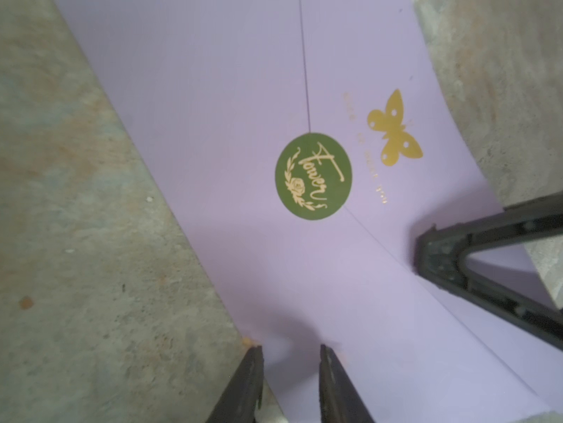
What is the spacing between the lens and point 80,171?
7.7 centimetres

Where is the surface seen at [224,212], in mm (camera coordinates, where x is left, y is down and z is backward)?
(21, 1, -88)

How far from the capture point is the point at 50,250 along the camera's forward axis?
0.075 m

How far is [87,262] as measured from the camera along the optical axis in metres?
0.078

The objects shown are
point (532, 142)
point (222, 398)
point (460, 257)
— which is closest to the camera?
point (222, 398)

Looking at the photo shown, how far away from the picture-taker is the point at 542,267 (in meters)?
0.135

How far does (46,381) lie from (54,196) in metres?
0.054

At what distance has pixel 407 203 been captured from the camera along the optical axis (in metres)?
0.103

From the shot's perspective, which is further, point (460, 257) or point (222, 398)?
point (460, 257)

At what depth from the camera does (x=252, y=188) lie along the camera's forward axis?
9.0 cm

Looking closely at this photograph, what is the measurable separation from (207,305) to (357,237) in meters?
0.064

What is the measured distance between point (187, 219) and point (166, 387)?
5.6 centimetres

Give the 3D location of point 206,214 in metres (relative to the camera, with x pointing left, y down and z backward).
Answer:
(0.027, 0.001, -0.087)

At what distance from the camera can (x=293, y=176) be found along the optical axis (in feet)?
0.303

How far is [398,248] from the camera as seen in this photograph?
0.333 ft

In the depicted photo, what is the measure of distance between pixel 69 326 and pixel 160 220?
0.134 ft

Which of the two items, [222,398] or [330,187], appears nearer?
[222,398]
